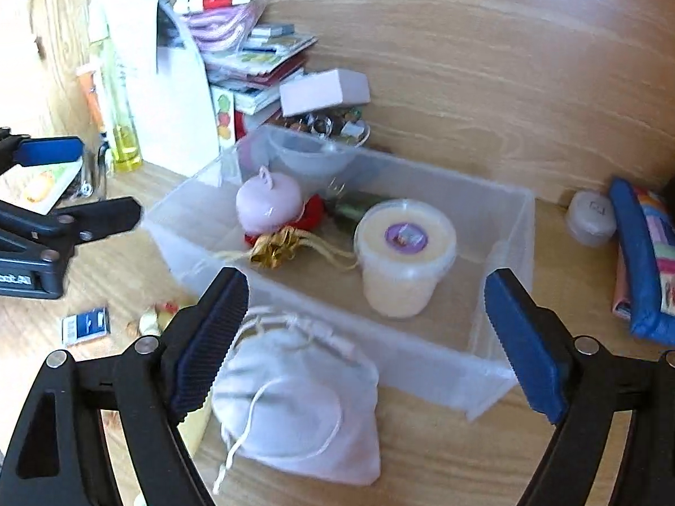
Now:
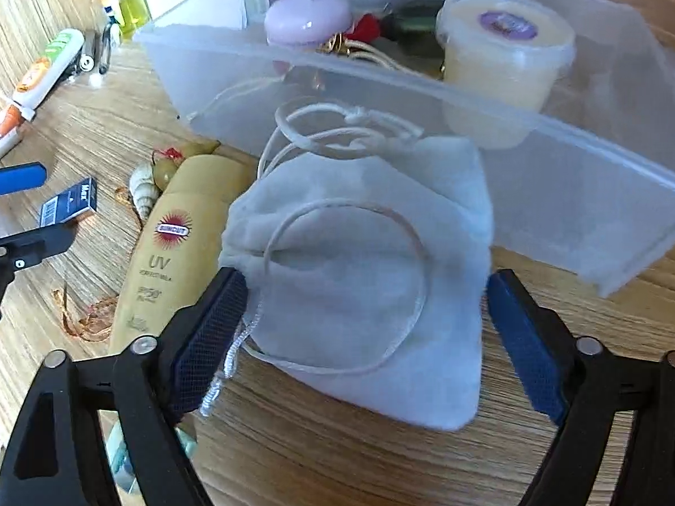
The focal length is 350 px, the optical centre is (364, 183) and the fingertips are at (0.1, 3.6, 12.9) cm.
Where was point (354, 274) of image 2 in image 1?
[297, 409]
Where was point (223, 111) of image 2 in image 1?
[204, 273]
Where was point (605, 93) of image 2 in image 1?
[504, 261]
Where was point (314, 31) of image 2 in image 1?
[273, 218]
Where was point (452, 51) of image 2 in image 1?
[363, 265]
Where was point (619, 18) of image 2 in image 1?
[509, 206]
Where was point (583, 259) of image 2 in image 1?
[453, 396]
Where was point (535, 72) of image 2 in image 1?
[417, 281]
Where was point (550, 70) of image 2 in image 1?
[432, 278]
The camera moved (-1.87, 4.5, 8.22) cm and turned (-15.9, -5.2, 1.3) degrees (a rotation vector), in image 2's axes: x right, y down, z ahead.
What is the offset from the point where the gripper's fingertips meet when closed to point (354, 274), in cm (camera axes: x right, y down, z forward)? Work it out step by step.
Same point in image 1: (297, 409)
Lens distortion: too large to triangulate
Depth ≈ 10.3 cm
Right of the camera = (x - centre x) * depth / focal length = (354 - 364) * 10.3 / 350 = -0.3 cm
Down from the camera = (y - centre y) * depth / focal length = (274 - 183) * 10.3 / 350 = 2.7 cm
From the fingertips = (right, down, depth) - fingertips = (-0.3, 2.7, 10.3) - (0.1, 3.6, 12.9) = (-0.4, -0.9, -2.6) cm
Would closing now pinch that exact spot? maybe
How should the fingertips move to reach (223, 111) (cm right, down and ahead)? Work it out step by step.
Same point in image 1: (204, 273)
Lens distortion: too large to triangulate
Depth ≈ 16.0 cm
Right of the camera ≈ -7.0 cm
Down from the camera ≈ -3.5 cm
From the fingertips = (right, down, depth) - fingertips = (-7.0, -3.5, 16.0) - (0.1, 3.6, 12.9) = (-7.1, -7.1, 3.1) cm
Would closing now pinch that exact spot? no
